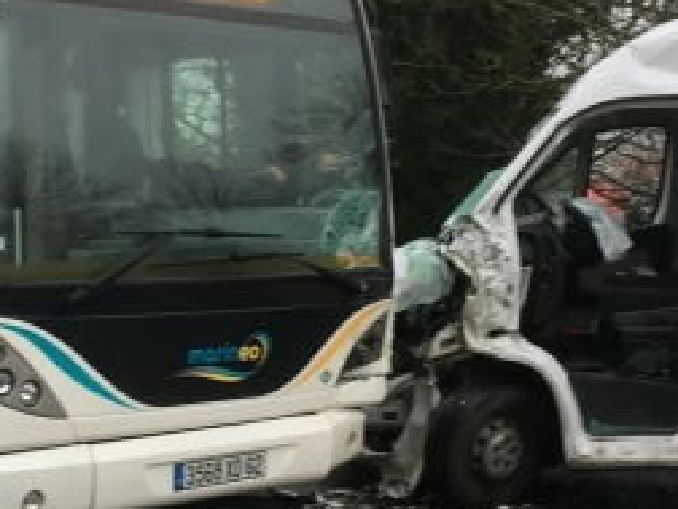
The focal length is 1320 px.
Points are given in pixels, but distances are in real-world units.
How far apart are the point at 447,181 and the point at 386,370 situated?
27.3 feet

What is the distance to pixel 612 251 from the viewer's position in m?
7.61

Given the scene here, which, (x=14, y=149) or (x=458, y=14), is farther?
(x=458, y=14)

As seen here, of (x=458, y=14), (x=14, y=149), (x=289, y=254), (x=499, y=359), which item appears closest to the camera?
(x=14, y=149)

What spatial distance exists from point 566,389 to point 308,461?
178 cm

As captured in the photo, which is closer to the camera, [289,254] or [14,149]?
[14,149]

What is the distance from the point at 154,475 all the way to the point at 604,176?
4.08 m

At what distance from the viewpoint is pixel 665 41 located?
6.94 metres

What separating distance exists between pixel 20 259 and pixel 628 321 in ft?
12.8

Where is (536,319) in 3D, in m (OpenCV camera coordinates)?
(1.05, 0.35, 7.34)

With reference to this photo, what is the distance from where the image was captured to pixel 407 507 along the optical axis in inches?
277

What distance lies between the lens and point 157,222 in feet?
17.3

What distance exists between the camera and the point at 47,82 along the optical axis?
5.01 metres

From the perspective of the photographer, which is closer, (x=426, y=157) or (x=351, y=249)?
(x=351, y=249)

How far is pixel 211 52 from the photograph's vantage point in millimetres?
5603

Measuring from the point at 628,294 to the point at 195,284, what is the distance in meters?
3.17

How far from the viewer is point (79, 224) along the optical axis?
5.03 meters

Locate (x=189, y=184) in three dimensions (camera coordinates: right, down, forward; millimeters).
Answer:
(-620, -291, 5445)

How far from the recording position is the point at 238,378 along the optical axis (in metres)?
5.55

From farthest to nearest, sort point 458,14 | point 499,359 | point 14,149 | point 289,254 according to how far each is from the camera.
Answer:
point 458,14, point 499,359, point 289,254, point 14,149

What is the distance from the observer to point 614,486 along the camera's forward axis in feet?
25.6

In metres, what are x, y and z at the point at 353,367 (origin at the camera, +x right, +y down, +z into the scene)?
(0.06, 0.52, 6.10)

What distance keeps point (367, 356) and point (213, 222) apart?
1.11 metres
